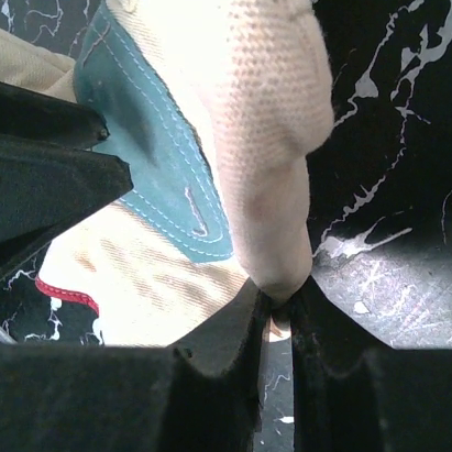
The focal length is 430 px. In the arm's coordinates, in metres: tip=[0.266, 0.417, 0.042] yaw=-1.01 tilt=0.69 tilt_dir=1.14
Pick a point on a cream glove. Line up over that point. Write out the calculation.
Cream glove: pixel (204, 69)
Going straight down, the gripper lands at: (310, 250)
Gap right in the picture ≈ 0.009 m (as if seen from straight overhead; perspective puts the point's pixel left of the landing spot)
Gap up in the picture ≈ 0.065 m
Picture right, in the arm's axes = (cos(yaw), sin(yaw)) = (cos(-1.01), sin(-1.01)) = (0.532, -0.847)
Picture up, in the arm's axes = (-sin(yaw), cos(yaw)) = (0.847, 0.532)
Move = gap right * picture right + gap up * picture up = 0.009 * (0.532, -0.847) + 0.065 * (0.847, 0.532) = (0.060, 0.027) m
Goal = tip + move = (0.266, 0.417) + (0.060, 0.027) = (0.326, 0.444) m
Distance to move = sqrt(0.060^2 + 0.027^2) = 0.066 m
Already lined up (within 0.02 m)? 0.066 >= 0.02, so no
